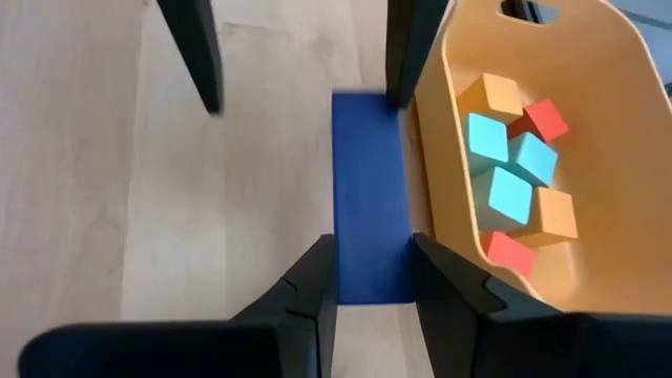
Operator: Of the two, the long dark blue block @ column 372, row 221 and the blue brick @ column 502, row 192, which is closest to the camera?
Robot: The long dark blue block.
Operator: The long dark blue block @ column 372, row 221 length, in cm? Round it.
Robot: 7 centimetres.
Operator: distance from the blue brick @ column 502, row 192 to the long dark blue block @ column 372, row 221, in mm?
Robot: 133 millimetres.
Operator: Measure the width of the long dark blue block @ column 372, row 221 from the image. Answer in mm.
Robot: 24 millimetres.
